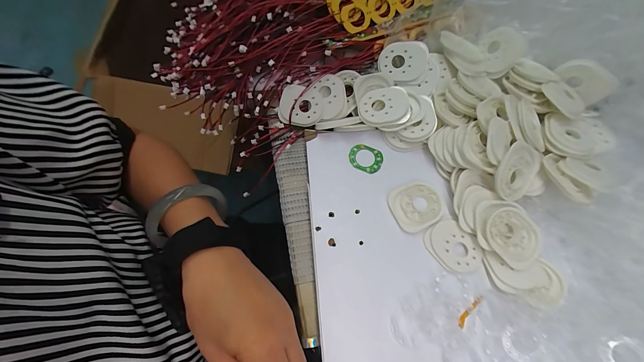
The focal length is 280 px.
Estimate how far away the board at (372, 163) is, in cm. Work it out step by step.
Opposite edges: (349, 152), (381, 165)
Real span: about 4.0 cm
Span in the image = sqrt((381 - 349)^2 + (165 - 152)^2) = 35 px
Distance from the camera = focal length * real span / span in the image = 280 * 4.0 / 35 = 32.0 cm
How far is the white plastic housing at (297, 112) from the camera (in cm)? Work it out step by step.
Opposite edges: (278, 107), (322, 106)
Real span: about 5.5 cm
Span in the image = sqrt((322 - 278)^2 + (107 - 106)^2) = 44 px
Distance from the camera = focal length * real span / span in the image = 280 * 5.5 / 44 = 35.0 cm
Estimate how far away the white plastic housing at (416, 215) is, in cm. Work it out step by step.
Opposite edges: (394, 217), (438, 194)
Real span: about 5.4 cm
Span in the image = sqrt((438 - 394)^2 + (217 - 194)^2) = 50 px
Distance from the camera = focal length * real span / span in the image = 280 * 5.4 / 50 = 30.2 cm
